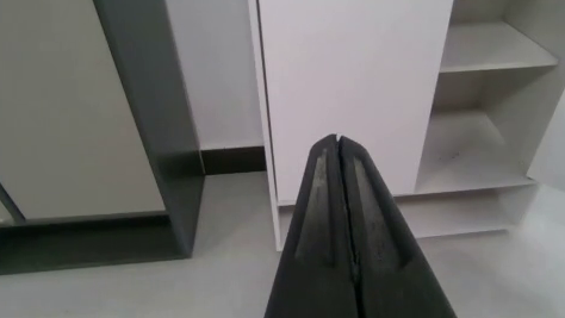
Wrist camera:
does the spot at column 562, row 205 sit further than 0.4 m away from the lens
yes
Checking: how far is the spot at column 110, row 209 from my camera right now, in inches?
26.5 in
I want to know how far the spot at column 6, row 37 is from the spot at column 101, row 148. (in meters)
0.180 m
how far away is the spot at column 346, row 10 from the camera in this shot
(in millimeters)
484 mm
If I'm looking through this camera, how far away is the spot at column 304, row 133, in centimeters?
59.5 cm
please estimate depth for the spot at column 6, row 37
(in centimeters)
50.0 cm
